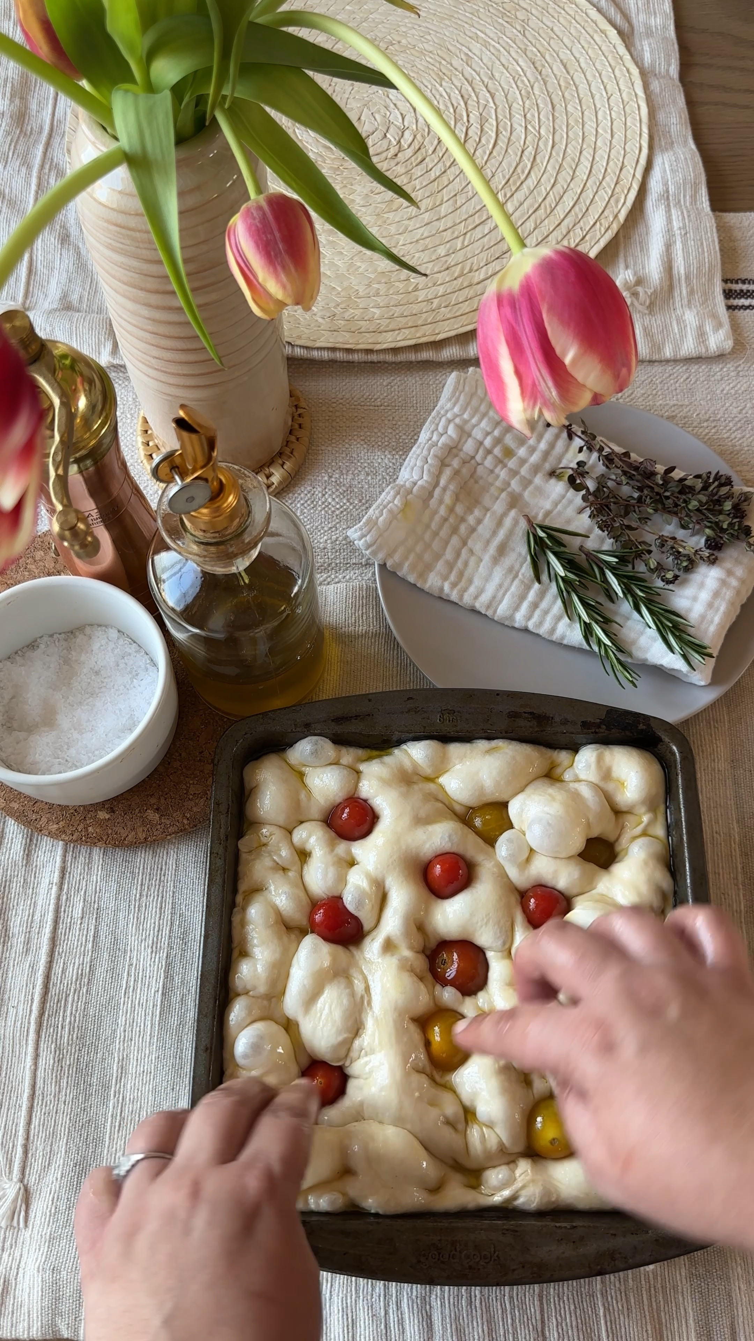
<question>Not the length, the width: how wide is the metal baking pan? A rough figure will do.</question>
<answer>9 inches</answer>
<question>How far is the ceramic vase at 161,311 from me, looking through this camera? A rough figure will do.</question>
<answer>24 inches</answer>
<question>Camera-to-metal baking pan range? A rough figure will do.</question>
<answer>24 inches</answer>
